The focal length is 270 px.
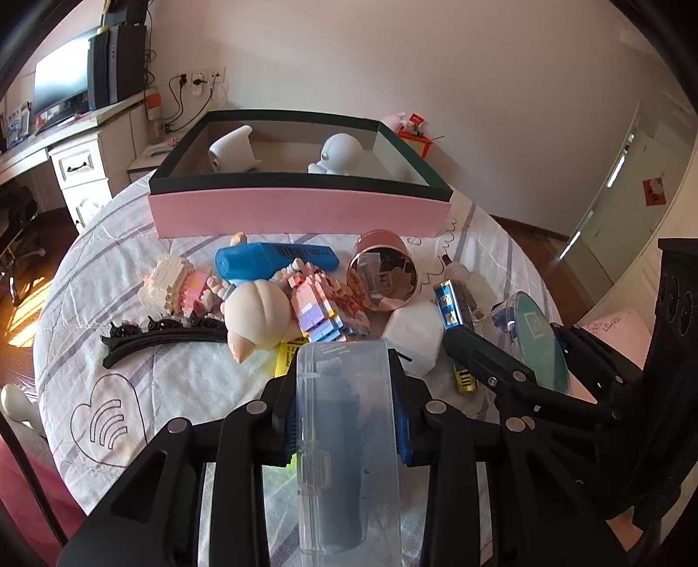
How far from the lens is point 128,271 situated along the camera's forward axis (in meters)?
0.164

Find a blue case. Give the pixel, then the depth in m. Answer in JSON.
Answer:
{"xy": [270, 259], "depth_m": 0.157}

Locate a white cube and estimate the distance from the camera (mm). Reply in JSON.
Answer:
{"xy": [413, 333], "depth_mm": 163}

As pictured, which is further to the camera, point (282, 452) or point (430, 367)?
point (430, 367)

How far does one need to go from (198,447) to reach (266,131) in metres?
0.407

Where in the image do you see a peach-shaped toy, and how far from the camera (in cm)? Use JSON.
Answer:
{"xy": [257, 312], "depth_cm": 13.2}

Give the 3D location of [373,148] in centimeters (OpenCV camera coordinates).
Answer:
(5.0, -23.1, 40.3)

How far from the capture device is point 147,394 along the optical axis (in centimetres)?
11.5

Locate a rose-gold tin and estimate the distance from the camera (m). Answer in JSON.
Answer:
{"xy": [383, 273], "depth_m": 0.168}

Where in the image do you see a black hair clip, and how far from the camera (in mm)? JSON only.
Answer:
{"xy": [161, 339], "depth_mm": 136}

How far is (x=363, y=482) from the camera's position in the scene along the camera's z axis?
0.246ft

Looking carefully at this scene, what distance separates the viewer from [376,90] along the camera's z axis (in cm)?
108.2

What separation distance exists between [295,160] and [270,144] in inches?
2.83

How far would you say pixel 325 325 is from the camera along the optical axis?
0.137 meters

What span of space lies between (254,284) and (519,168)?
2142 mm

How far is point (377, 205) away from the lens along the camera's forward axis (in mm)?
228

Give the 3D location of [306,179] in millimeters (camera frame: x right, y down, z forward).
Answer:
(-29, -84, 198)

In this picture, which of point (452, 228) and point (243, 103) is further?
point (243, 103)

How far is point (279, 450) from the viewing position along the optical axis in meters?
0.067

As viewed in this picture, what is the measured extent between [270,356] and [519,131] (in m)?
2.027

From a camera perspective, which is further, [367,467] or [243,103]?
[243,103]

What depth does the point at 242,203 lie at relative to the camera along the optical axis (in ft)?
0.649

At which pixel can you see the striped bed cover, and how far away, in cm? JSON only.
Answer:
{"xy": [131, 244], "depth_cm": 18.1}
